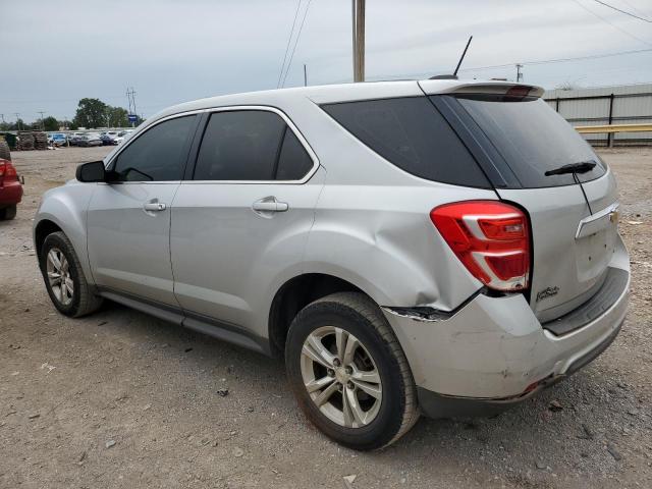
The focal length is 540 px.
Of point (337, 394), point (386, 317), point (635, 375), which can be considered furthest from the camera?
point (635, 375)

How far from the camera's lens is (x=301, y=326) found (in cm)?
270

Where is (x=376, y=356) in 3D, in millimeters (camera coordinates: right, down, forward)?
(222, 491, 2396)

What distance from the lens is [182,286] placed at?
3.39 metres

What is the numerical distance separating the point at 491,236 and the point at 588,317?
750 mm

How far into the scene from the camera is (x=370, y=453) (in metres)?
2.65

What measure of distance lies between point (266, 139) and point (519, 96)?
4.39 feet

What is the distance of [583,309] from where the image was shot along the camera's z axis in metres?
2.52

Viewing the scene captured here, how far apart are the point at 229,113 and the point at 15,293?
11.9 ft

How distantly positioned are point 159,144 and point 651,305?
398 centimetres

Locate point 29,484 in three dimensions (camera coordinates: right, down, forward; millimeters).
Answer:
(-1385, 1119, 2537)

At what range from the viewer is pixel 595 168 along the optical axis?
2.78m

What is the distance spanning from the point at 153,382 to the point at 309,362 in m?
1.30

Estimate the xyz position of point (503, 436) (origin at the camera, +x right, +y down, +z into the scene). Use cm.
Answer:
(91, 98, 277)

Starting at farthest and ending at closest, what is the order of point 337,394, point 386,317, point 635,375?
point 635,375, point 337,394, point 386,317

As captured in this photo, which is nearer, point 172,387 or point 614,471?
point 614,471

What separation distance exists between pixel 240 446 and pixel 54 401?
132cm

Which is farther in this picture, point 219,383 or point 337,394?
point 219,383

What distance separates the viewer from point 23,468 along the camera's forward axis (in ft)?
8.73

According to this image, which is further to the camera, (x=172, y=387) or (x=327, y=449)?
(x=172, y=387)

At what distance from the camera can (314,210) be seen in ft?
8.57

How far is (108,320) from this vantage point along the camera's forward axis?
4629 mm

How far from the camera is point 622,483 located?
238 centimetres
